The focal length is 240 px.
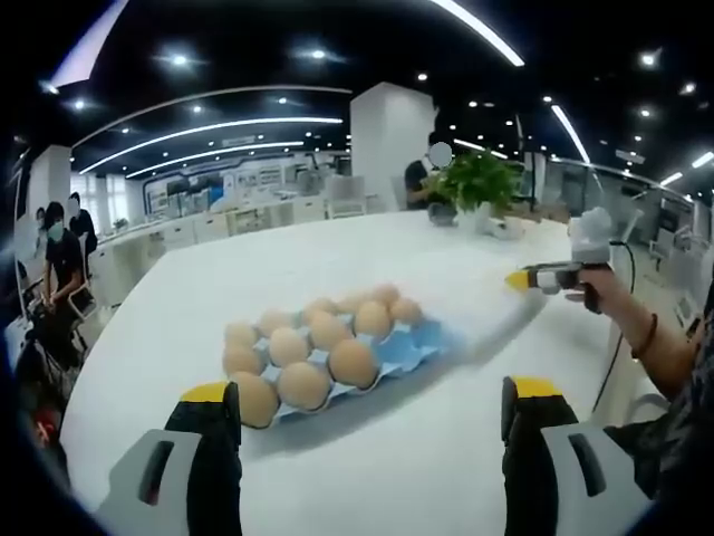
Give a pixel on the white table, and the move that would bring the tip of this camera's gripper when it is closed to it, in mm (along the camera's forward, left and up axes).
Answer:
(403, 469), offset (9, -31, -101)

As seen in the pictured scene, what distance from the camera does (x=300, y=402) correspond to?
15.8 cm

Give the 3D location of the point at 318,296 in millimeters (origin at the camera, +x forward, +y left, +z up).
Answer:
(409, 84, -44)

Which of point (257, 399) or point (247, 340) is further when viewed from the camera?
point (247, 340)

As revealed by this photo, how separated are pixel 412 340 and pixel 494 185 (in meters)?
0.74

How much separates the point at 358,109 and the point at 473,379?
4376 mm

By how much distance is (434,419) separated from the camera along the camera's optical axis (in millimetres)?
177

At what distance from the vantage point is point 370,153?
354.7cm

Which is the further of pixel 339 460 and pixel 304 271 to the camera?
pixel 304 271

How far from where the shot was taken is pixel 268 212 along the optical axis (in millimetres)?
2623

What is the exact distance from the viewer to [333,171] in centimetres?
529.2

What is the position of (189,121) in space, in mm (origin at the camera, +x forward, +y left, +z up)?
(2847, 3366, 2852)

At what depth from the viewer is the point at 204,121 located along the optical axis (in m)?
3.07

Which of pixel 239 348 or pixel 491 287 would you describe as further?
pixel 491 287

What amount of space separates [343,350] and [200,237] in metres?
2.63

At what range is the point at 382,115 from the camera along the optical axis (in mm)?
3057

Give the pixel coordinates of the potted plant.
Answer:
(480, 180)

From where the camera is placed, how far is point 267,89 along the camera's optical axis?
113.91 inches

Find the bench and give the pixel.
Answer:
(446,469)

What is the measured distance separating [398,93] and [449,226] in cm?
327.5

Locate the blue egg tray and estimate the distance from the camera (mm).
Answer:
[411, 348], 237 mm
